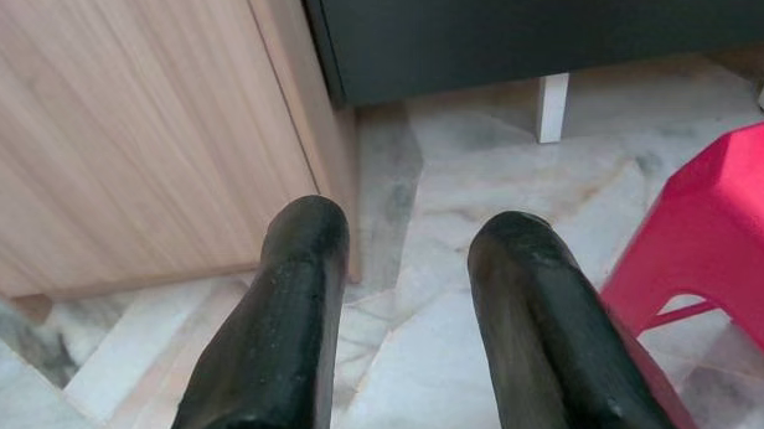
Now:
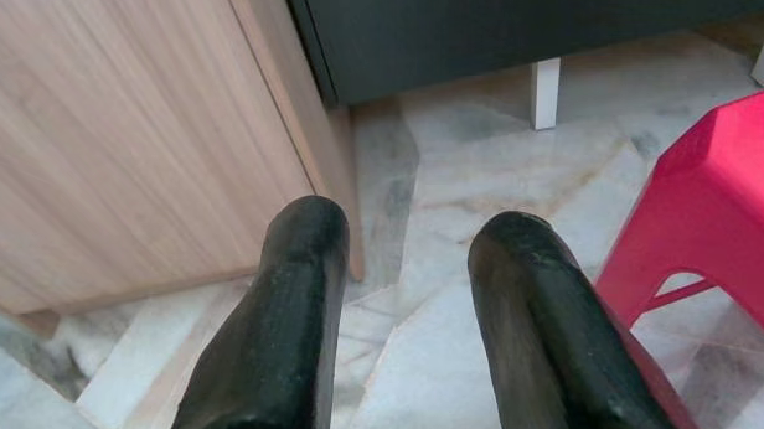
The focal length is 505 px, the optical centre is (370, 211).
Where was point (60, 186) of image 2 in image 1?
[62, 171]
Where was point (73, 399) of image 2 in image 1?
[62, 387]
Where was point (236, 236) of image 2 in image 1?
[236, 231]
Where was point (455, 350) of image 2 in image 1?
[449, 358]
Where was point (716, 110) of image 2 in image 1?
[729, 135]
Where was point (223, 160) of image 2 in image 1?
[229, 155]
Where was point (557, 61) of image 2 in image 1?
[565, 76]
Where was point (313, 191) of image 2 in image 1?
[316, 191]
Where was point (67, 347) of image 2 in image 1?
[58, 334]
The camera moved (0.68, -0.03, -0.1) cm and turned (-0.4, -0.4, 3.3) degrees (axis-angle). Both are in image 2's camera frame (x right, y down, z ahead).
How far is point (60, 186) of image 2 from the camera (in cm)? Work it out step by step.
In image 1: (62, 171)
Lens distortion: small
Without the rotation = (62, 171) rotated by (0.4, 0.4, -3.3) degrees = (65, 185)
Shift in x = 65 − 60 = 5 px, too small to triangulate
Estimated depth ≈ 60.0 cm
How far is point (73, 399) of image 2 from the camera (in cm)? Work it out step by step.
In image 1: (62, 387)
Lens distortion: small
Without the rotation = (62, 387) rotated by (0.4, 0.4, -3.3) degrees = (78, 400)
Shift in x = 78 − 73 = 5 px, too small to triangulate
Estimated depth ≈ 77.1 cm
